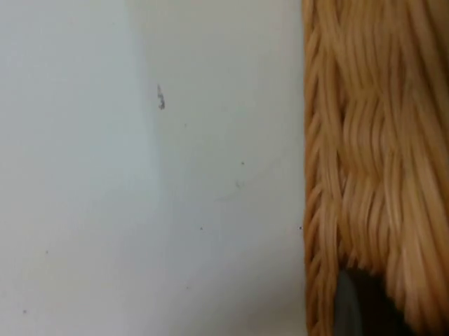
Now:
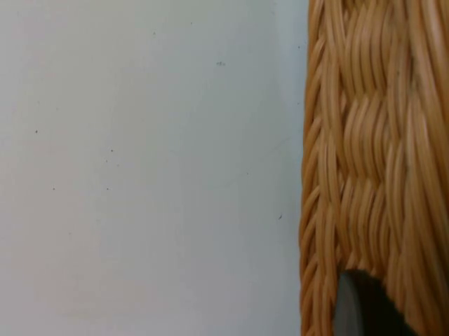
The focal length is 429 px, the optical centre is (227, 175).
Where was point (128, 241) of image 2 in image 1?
out of view
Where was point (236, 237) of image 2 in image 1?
out of view
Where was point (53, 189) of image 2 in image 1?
out of view
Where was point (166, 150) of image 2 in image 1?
out of view
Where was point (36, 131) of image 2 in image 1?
out of view
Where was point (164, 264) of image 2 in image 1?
out of view
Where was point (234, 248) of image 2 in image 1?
out of view
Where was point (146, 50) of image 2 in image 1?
out of view
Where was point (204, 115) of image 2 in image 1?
out of view
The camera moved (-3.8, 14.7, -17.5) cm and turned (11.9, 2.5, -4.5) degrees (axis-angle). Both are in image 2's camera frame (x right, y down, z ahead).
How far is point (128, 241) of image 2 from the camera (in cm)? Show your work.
In image 1: out of view, so can't triangulate
Depth ≈ 24.6 cm
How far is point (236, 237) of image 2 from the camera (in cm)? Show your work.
In image 1: out of view, so can't triangulate
Depth ≈ 28.4 cm
